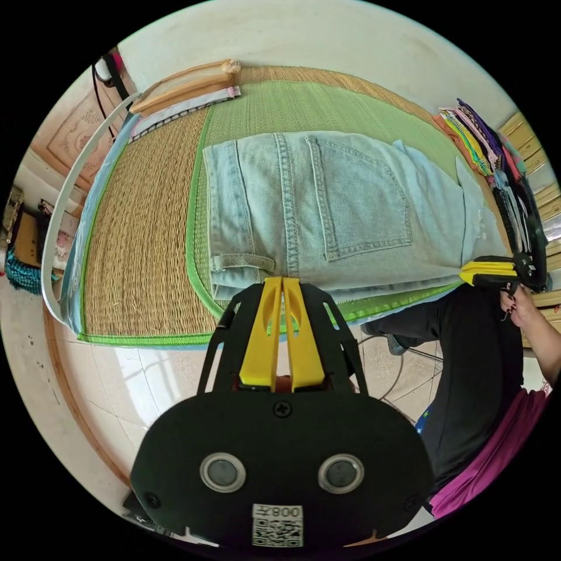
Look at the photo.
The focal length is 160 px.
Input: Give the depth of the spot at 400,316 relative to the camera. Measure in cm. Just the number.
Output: 59.0
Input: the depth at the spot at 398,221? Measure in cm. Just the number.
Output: 31.5
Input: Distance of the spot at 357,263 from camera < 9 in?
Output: No.
